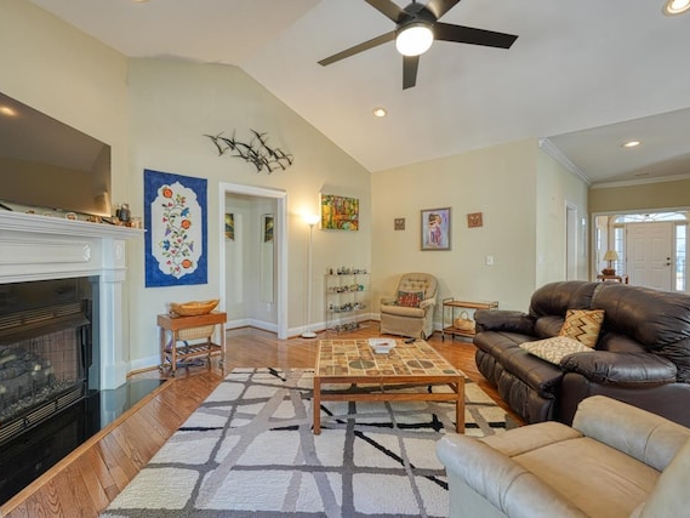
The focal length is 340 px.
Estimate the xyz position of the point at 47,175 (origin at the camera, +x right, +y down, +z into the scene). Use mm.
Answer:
(-2066, -580, 2311)

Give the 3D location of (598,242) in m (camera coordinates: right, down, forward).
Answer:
(5.91, -0.39, 8.19)

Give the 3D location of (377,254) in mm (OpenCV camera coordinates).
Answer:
(549, -81, 5848)

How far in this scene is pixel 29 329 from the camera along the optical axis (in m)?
2.23

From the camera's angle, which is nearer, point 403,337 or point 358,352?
point 358,352

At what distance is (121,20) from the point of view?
2.69 metres

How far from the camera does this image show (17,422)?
2109mm

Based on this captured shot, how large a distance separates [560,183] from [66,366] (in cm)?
625

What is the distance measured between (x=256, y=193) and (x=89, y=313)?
2251mm

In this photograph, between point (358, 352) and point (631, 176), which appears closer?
point (358, 352)

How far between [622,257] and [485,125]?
6738 millimetres

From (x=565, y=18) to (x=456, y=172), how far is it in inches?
88.8

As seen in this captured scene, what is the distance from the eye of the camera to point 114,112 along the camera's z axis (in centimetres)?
306

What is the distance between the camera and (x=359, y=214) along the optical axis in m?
5.74

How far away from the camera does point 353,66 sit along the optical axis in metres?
3.69

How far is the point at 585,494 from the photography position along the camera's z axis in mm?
1044

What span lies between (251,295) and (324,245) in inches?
57.2

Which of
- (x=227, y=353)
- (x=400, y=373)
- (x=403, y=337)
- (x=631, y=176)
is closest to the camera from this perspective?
(x=400, y=373)

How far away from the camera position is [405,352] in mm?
2619

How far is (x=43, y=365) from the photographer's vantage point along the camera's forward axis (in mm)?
2425

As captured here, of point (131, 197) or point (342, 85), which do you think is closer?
point (131, 197)

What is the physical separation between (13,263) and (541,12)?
165 inches

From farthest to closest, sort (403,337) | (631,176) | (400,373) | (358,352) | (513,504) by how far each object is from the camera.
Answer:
1. (631,176)
2. (403,337)
3. (358,352)
4. (400,373)
5. (513,504)
